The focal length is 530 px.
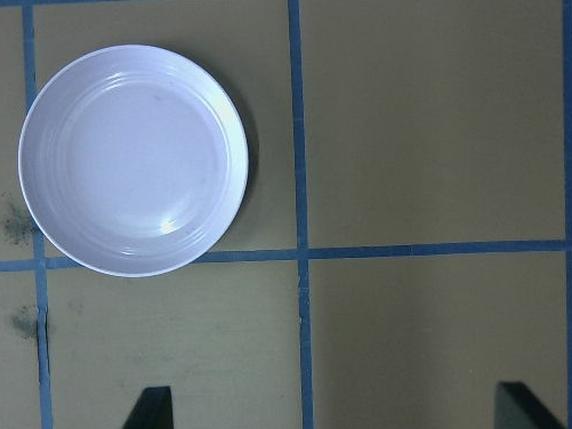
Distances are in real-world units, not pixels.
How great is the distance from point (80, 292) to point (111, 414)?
116 millimetres

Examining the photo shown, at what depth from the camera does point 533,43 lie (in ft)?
1.51

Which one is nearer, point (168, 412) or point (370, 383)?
point (168, 412)

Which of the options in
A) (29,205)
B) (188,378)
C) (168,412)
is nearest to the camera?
(168,412)

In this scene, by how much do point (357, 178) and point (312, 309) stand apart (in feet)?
0.41

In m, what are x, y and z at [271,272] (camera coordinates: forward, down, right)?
(0.479, 0.052, -0.013)

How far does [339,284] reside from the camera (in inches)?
18.80

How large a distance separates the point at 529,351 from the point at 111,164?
0.41m

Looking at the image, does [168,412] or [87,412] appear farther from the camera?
[87,412]

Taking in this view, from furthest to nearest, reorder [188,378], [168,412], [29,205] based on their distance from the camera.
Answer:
[188,378] → [29,205] → [168,412]

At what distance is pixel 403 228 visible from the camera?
18.63 inches

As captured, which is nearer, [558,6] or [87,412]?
[558,6]

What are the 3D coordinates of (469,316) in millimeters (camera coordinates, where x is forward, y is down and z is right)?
(475, 92, 165)

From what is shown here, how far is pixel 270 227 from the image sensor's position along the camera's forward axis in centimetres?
47.7

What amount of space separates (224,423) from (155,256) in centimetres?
16.6

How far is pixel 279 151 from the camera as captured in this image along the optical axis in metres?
0.47

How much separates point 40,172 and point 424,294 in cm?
35.7

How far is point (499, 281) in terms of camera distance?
47.3 centimetres

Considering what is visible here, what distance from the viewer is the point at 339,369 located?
0.48 m

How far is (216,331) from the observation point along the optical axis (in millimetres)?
483

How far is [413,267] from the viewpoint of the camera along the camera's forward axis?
0.47 meters

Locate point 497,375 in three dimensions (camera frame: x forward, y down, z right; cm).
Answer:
(47.7, 14.6, 19.1)

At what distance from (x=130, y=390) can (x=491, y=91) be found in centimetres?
42.3
